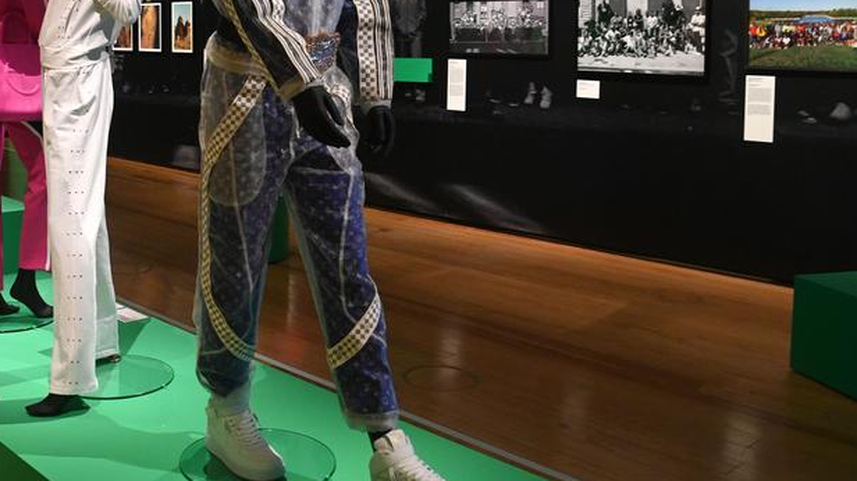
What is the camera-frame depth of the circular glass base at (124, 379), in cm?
332.2
